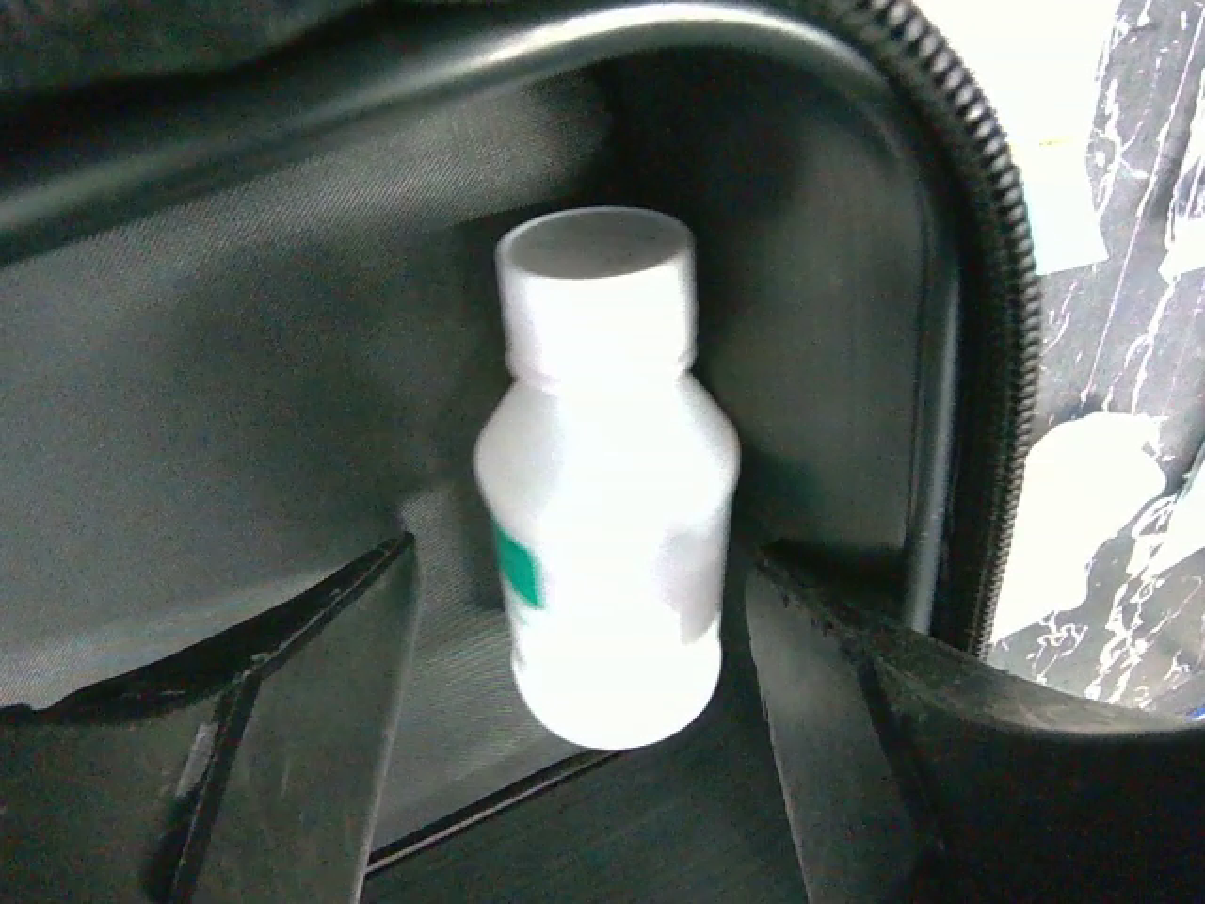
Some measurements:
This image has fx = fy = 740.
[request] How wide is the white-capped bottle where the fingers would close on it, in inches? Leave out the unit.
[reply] 1.7
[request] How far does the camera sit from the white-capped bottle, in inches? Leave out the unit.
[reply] 4.6
